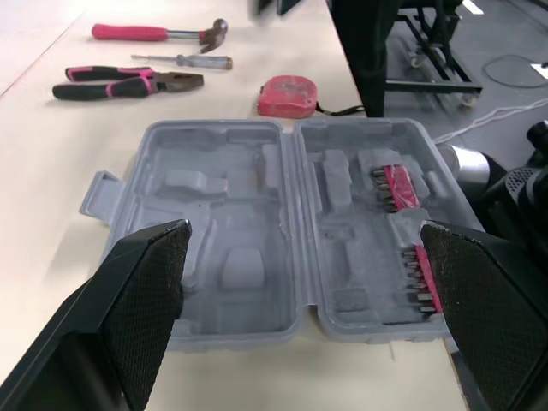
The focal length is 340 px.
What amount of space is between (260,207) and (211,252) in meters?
0.05

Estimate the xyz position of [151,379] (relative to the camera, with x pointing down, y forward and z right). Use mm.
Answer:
(38, 73, -27)

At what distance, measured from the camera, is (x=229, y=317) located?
0.20 m

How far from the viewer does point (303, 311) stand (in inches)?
7.67

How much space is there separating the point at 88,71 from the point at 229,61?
157 millimetres

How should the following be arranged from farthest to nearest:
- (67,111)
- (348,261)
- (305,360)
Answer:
(67,111), (348,261), (305,360)

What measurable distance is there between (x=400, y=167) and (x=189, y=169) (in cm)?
17.3

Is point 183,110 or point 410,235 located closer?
point 410,235

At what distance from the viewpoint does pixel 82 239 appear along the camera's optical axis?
0.23 metres

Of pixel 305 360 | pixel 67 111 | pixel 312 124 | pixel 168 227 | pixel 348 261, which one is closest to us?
pixel 168 227

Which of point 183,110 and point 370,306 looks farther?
point 183,110

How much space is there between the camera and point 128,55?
1.414ft

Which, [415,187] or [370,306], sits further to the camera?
[415,187]

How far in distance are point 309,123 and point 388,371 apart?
202mm

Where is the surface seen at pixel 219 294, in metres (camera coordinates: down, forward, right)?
(0.055, 0.204, -0.033)

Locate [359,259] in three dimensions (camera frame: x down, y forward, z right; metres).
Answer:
(0.036, 0.222, 0.056)

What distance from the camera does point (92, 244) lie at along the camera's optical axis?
0.23 meters

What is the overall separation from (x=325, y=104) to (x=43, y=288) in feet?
0.99

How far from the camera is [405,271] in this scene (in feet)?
0.71

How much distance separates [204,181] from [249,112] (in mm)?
122

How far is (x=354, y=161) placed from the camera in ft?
0.94

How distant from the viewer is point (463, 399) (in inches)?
6.73

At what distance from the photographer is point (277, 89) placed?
1.158ft
